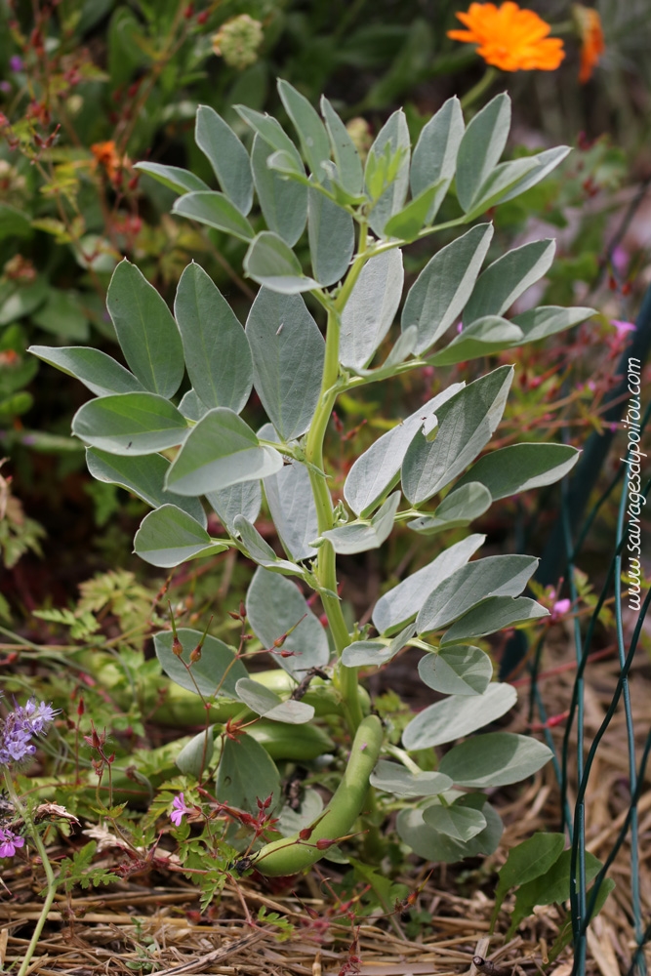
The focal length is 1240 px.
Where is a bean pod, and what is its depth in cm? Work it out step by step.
Position in the image: (333, 813)
Edge pixels: (278, 875), (382, 729)
Apparent size = √((382 − 278)² + (875 − 729)²) = 179 px
True size ≈ 8.9 cm
Distance = focal length × true size / apparent size = 1240 × 8.9 / 179 = 61.7 cm
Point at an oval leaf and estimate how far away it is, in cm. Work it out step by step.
Position in the image: (285, 360)
Edge pixels: (273, 292), (297, 436)
Apparent size = √((297 − 273)² + (436 − 292)²) = 146 px
True size ≈ 7.1 cm
Distance = focal length × true size / apparent size = 1240 × 7.1 / 146 = 60.3 cm
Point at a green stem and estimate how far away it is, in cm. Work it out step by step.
Position in the image: (325, 498)
Edge pixels: (352, 732), (360, 228)
Apparent size = √((360 − 352)² + (732 − 228)²) = 504 px
True size ≈ 24.5 cm
Distance = focal length × true size / apparent size = 1240 × 24.5 / 504 = 60.3 cm
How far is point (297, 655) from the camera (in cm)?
66.7
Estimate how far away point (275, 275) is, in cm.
51.3
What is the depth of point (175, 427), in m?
0.558
